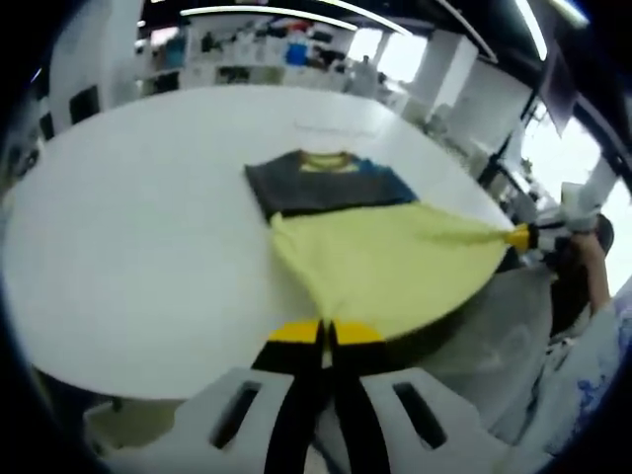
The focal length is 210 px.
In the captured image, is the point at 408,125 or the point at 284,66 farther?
the point at 284,66

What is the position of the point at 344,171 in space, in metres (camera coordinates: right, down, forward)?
(0.042, -0.125, 0.428)

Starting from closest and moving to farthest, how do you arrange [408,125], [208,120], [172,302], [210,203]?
[172,302]
[210,203]
[208,120]
[408,125]

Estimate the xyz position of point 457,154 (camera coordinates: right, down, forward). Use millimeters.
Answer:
(2658, -1522, 3375)

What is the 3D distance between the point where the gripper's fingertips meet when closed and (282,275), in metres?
0.148

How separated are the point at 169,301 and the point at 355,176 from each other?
1.292 ft

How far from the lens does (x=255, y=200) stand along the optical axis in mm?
337

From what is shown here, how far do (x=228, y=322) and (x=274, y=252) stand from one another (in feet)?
0.374

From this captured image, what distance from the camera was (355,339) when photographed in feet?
0.293

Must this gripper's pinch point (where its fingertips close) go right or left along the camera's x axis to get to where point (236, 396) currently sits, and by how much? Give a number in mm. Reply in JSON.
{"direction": "left", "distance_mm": 25}

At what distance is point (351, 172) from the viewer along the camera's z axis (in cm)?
43.1

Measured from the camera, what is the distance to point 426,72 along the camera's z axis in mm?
3097

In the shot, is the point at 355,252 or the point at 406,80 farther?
the point at 406,80

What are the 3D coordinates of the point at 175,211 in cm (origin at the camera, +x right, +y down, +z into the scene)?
(-24.0, -3.1, 27.8)

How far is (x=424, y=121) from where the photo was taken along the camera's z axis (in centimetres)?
335.1

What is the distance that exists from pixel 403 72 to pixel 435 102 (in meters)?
1.206

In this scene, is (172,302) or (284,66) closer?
(172,302)

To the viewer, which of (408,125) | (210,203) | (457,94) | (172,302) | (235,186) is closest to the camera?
(172,302)

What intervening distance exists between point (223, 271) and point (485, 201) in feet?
2.806

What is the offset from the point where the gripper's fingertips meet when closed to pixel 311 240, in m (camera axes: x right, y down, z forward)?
(-0.013, -0.039, 0.135)

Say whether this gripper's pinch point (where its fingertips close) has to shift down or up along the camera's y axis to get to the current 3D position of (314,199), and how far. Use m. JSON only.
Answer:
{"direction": "up", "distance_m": 0.100}

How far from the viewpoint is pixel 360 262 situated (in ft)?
0.787

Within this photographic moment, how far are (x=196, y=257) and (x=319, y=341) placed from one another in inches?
9.02

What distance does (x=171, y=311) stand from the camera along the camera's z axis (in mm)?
188

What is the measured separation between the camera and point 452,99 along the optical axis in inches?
124.24

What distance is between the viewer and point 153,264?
0.214 meters

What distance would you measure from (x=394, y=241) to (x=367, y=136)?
50.8 centimetres
